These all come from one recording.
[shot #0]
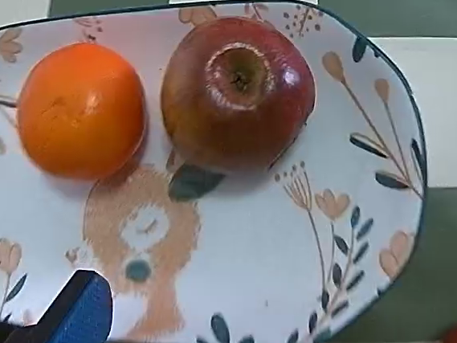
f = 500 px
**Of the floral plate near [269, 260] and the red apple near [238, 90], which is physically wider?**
floral plate

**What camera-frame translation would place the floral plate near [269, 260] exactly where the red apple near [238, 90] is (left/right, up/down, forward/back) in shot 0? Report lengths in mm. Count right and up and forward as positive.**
-10, 74, -43

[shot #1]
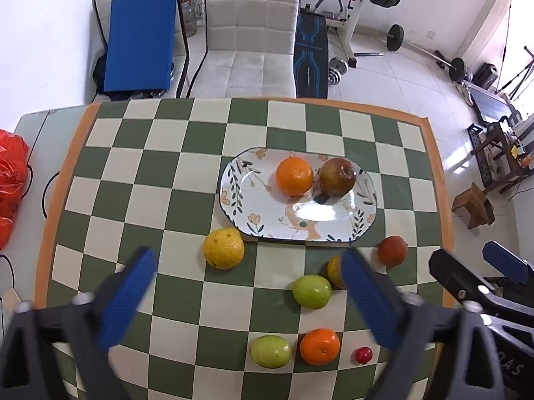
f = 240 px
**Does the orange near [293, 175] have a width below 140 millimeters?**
Yep.

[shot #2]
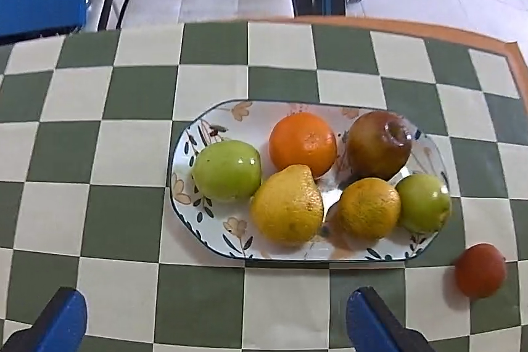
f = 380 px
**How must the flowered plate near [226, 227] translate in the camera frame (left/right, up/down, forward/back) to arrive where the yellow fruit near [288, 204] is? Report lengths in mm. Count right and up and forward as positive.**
47, 24, -54

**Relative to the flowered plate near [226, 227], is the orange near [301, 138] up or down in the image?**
up

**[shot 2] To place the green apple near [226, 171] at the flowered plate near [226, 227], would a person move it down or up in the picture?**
down

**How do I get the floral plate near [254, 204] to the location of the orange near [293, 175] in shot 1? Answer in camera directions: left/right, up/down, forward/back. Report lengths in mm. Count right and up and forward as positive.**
61, 47, -31

